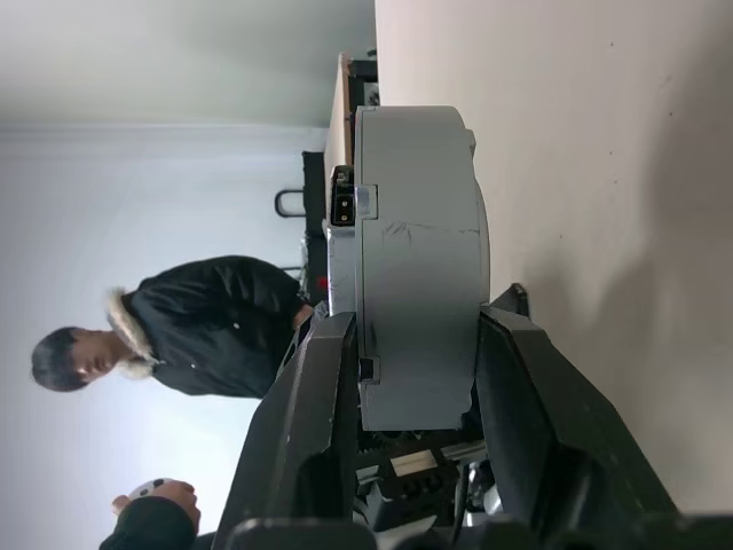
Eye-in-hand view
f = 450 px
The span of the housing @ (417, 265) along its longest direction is 3 inches.
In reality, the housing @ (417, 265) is 1 inch wide.
